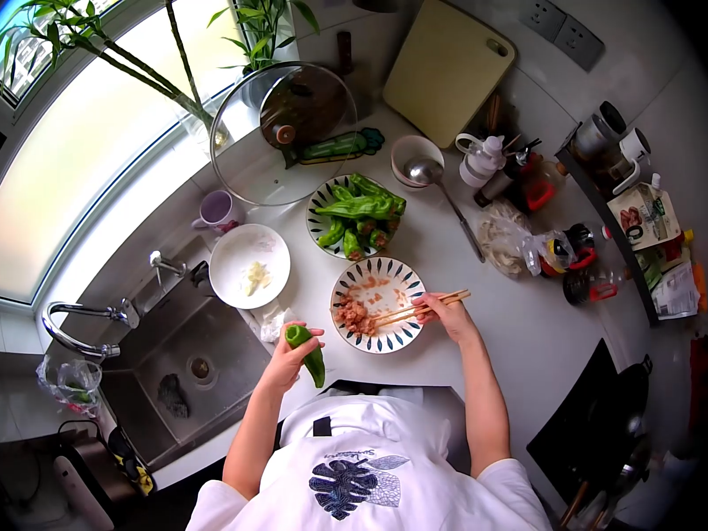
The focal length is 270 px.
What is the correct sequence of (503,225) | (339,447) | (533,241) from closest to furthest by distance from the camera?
1. (339,447)
2. (533,241)
3. (503,225)

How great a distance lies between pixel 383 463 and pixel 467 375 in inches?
9.85

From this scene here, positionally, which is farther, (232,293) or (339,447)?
(232,293)

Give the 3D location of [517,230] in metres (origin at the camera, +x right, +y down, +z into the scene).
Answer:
(0.390, -0.079, 0.557)

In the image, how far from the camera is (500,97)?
0.509 meters

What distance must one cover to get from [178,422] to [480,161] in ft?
3.945

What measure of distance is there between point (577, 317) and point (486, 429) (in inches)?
20.24

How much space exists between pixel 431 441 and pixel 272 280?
48.0 cm

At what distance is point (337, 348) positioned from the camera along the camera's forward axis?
59.4cm

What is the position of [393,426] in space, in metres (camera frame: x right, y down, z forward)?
(0.070, 0.270, 0.398)

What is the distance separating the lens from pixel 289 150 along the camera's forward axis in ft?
2.028

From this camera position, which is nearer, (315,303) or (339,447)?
(339,447)

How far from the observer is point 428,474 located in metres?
0.220

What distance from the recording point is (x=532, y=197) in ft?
1.850

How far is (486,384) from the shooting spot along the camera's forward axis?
39.9 centimetres

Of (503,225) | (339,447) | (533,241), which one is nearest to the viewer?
(339,447)

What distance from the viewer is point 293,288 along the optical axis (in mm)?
628

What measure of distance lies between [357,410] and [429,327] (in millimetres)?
264

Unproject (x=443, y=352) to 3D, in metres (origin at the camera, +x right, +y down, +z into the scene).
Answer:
(0.213, 0.205, 0.598)

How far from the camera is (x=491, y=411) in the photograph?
14.56 inches

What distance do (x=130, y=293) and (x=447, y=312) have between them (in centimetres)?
81.6

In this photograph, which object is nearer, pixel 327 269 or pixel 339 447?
pixel 339 447

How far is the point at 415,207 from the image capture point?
682 mm
